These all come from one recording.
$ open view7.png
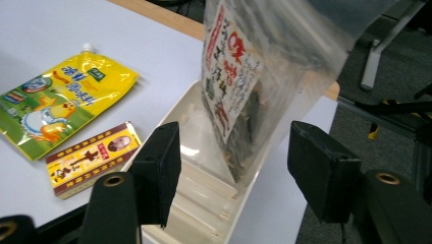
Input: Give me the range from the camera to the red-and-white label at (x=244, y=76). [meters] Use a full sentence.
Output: The red-and-white label at (x=244, y=76) is at a depth of 0.196 metres.
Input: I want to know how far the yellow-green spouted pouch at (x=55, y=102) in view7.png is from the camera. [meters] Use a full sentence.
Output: The range from the camera to the yellow-green spouted pouch at (x=55, y=102) in view7.png is 0.344 metres.
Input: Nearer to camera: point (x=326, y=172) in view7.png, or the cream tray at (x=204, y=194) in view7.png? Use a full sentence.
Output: Looking at point (x=326, y=172) in view7.png and the cream tray at (x=204, y=194) in view7.png, the camera sits closer to point (x=326, y=172) in view7.png.
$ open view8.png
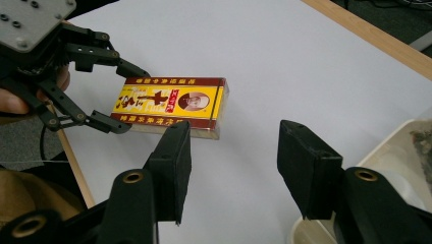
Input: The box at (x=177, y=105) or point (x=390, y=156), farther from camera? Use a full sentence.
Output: Comparing the box at (x=177, y=105) with point (x=390, y=156), the object at greater depth is point (x=390, y=156).
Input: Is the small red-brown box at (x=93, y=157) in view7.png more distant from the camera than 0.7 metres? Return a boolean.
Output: false
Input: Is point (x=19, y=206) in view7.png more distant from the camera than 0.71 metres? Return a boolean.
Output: false
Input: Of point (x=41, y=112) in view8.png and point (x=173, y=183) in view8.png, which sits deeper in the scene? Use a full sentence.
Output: Between point (x=173, y=183) in view8.png and point (x=41, y=112) in view8.png, the one that lies farther from the camera is point (x=41, y=112) in view8.png.
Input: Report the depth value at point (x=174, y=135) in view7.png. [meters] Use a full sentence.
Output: Point (x=174, y=135) in view7.png appears at a camera distance of 0.088 metres.
